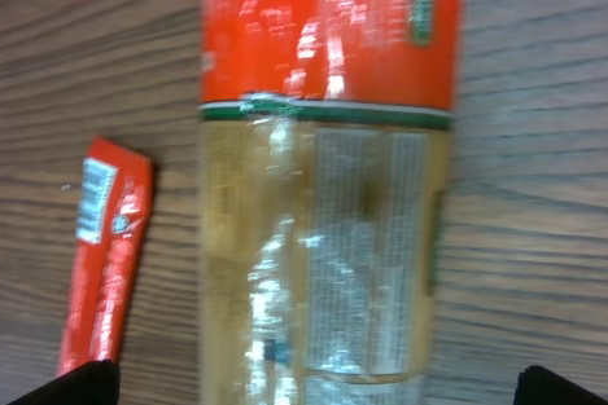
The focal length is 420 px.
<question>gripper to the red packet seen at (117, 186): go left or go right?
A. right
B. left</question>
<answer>B</answer>
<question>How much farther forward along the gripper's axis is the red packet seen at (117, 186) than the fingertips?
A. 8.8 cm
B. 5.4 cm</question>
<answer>A</answer>
